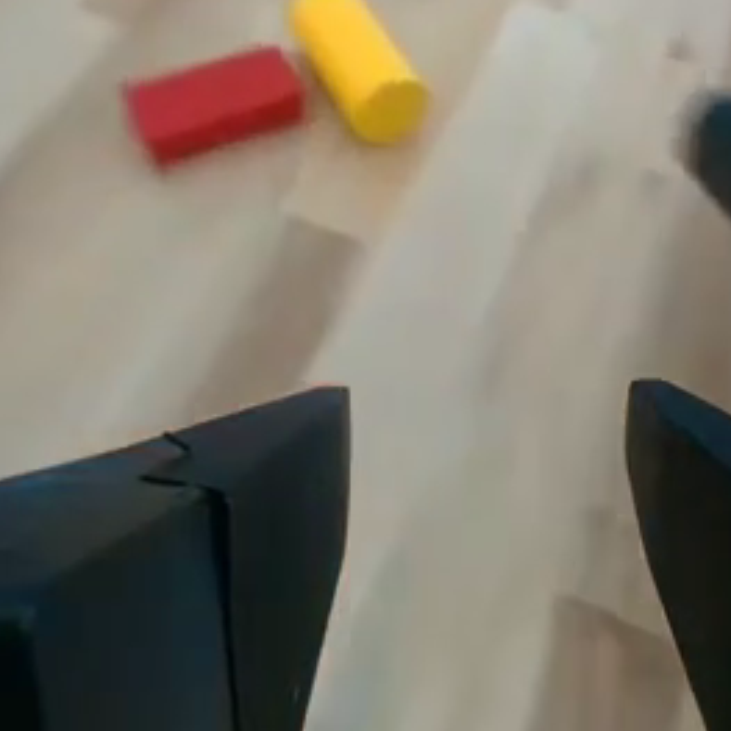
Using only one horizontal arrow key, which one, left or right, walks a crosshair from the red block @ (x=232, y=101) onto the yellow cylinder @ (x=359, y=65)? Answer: Right.
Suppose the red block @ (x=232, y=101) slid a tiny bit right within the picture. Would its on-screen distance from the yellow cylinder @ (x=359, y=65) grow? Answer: No.
